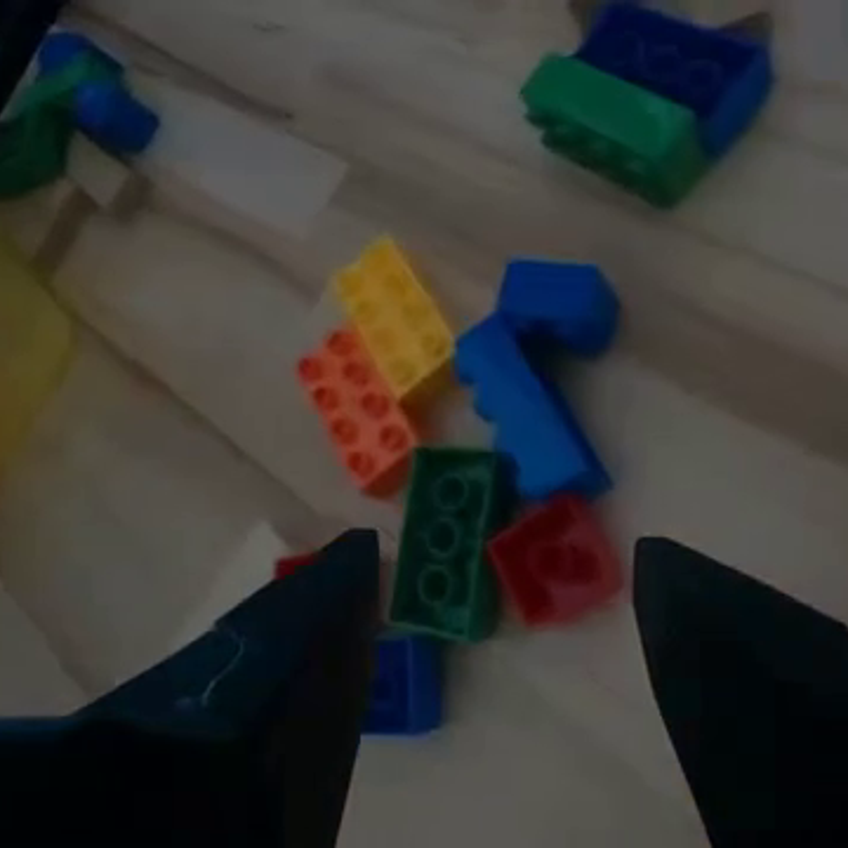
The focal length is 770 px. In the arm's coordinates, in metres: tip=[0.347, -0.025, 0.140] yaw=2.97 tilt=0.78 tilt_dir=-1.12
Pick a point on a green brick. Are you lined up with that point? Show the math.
Green brick: at (615, 128)
Going straight down, the gripper lands at: (721, 591)
Offset right in the image ≈ -0.016 m
Offset up in the image ≈ 0.150 m
Image right, in the arm's axes = (cos(yaw), sin(yaw)) = (cos(2.97), sin(2.97)) = (-0.985, 0.171)
Image up, in the arm's axes = (-sin(yaw), cos(yaw)) = (-0.171, -0.985)
Move = offset right × image right + offset up × image up = -0.016 × (-0.985, 0.171) + 0.150 × (-0.171, -0.985) = (-0.010, -0.150) m
Goal = tip + move = (0.347, -0.025) + (-0.010, -0.150) = (0.337, -0.175) m
Length of the move = √((-0.010)² + (-0.150)²) = 0.150 m
Lined up (within 0.02 m)? 0.150 ≥ 0.02, so no
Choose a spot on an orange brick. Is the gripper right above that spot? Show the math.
Orange brick: at (349, 392)
Going straight down, the gripper lands at: (721, 591)
Offset right in the image ≈ -0.127 m
Offset up in the image ≈ 0.076 m
Image right, in the arm's axes = (cos(yaw), sin(yaw)) = (cos(2.97), sin(2.97)) = (-0.985, 0.171)
Image up, in the arm's axes = (-sin(yaw), cos(yaw)) = (-0.171, -0.985)
Move = offset right × image right + offset up × image up = -0.127 × (-0.985, 0.171) + 0.076 × (-0.171, -0.985) = (0.112, -0.097) m
Goal = tip + move = (0.347, -0.025) + (0.112, -0.097) = (0.459, -0.122) m
Length of the move = √(0.112² + (-0.097)²) = 0.148 m
Lined up (within 0.02 m)? 0.148 ≥ 0.02, so no
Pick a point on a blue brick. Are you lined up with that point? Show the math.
Blue brick: at (517, 399)
Going straight down, the gripper lands at: (721, 591)
Offset right in the image ≈ -0.052 m
Offset up in the image ≈ 0.061 m
Image right, in the arm's axes = (cos(yaw), sin(yaw)) = (cos(2.97), sin(2.97)) = (-0.985, 0.171)
Image up, in the arm's axes = (-sin(yaw), cos(yaw)) = (-0.171, -0.985)
Move = offset right × image right + offset up × image up = -0.052 × (-0.985, 0.171) + 0.061 × (-0.171, -0.985) = (0.041, -0.069) m
Goal = tip + move = (0.347, -0.025) + (0.041, -0.069) = (0.388, -0.094) m
Length of the move = √(0.041² + (-0.069)²) = 0.080 m
Lined up (within 0.02 m)? 0.080 ≥ 0.02, so no
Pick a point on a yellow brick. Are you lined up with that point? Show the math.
Yellow brick: at (380, 293)
Going straight down, the gripper lands at: (721, 591)
Offset right in the image ≈ -0.114 m
Offset up in the image ≈ 0.115 m
Image right, in the arm's axes = (cos(yaw), sin(yaw)) = (cos(2.97), sin(2.97)) = (-0.985, 0.171)
Image up, in the arm's axes = (-sin(yaw), cos(yaw)) = (-0.171, -0.985)
Move = offset right × image right + offset up × image up = -0.114 × (-0.985, 0.171) + 0.115 × (-0.171, -0.985) = (0.093, -0.133) m
Goal = tip + move = (0.347, -0.025) + (0.093, -0.133) = (0.440, -0.158) m
Length of the move = √(0.093² + (-0.133)²) = 0.162 m
Lined up (within 0.02 m)? 0.162 ≥ 0.02, so no
